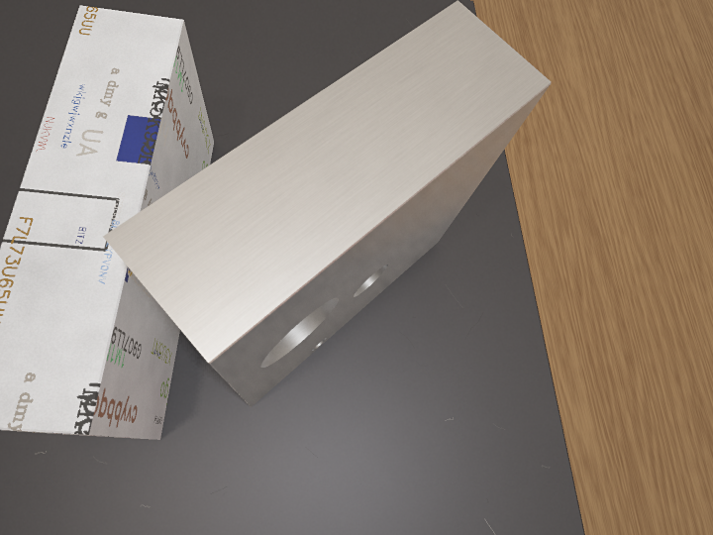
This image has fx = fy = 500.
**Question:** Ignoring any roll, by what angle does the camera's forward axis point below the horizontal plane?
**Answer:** 69°

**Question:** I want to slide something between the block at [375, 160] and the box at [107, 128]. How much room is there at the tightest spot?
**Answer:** 12 millimeters

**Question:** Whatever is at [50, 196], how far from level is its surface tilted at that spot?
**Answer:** 0°

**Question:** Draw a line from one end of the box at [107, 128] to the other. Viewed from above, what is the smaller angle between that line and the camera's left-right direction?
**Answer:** 87°

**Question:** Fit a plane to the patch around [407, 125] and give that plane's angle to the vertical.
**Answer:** 90°

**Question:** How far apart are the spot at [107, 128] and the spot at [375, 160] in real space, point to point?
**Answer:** 151 millimeters

